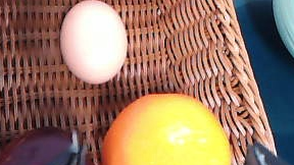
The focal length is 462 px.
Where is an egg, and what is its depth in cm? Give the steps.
Pixel: (94, 41)
Edges: (94, 0), (94, 83)
Span in pixels = 83 - 0 = 83 px
Physical span ≈ 5.6 cm
Depth = focal length · physical span / span in pixels = 462 · 5.6 / 83 = 31.2 cm
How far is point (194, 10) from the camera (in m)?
0.341
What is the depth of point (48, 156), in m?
0.239
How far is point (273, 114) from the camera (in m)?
0.374
